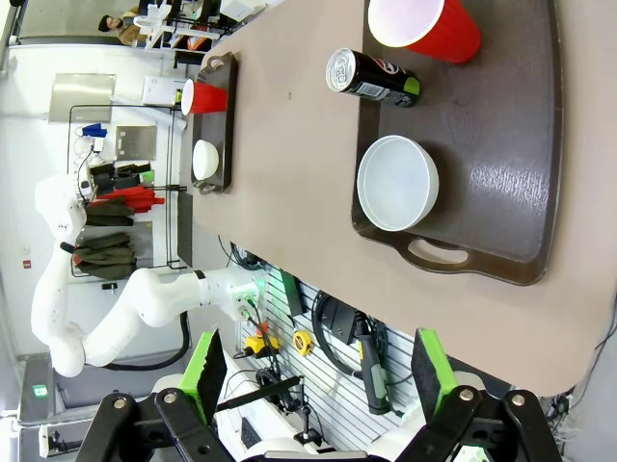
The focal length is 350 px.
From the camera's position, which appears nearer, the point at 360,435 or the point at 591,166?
the point at 591,166

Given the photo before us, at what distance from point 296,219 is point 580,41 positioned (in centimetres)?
55.3

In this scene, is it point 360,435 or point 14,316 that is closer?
point 360,435

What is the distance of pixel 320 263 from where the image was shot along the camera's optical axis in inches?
24.45

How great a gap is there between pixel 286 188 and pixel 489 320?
45.4 centimetres

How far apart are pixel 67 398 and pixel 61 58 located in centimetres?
398.7

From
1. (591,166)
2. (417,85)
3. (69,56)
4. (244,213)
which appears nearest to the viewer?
(591,166)

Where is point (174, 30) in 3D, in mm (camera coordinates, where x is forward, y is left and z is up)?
(2460, 1182, 1788)

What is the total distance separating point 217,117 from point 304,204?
478 mm

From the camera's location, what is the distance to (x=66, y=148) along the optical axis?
3.125 m

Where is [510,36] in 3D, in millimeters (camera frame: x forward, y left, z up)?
(301, -221, 228)

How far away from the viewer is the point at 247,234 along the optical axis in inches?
33.10

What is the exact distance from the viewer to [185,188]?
4.085 metres

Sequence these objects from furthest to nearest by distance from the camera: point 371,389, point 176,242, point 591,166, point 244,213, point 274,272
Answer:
point 176,242 → point 274,272 → point 244,213 → point 371,389 → point 591,166

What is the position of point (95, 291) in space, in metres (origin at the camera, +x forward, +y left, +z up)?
(3.783, 2.729, -0.654)

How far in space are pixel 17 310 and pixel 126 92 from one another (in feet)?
9.698

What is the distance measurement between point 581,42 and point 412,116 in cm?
24.2

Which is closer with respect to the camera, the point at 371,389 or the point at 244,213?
the point at 371,389

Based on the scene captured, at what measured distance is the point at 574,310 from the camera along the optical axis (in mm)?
283

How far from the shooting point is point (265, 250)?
30.67 inches

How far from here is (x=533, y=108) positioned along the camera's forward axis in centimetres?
29.9

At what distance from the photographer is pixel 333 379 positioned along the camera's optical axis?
854 mm

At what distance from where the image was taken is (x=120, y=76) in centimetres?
323.5
